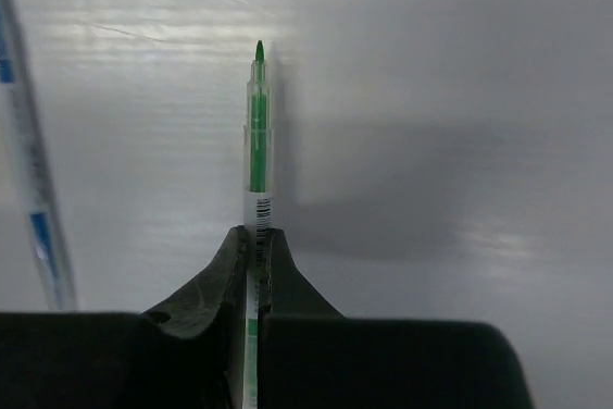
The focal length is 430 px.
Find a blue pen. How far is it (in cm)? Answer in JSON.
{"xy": [22, 134], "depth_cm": 15.4}
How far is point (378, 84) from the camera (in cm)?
13.9
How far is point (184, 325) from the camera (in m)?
0.07
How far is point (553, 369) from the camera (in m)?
0.17
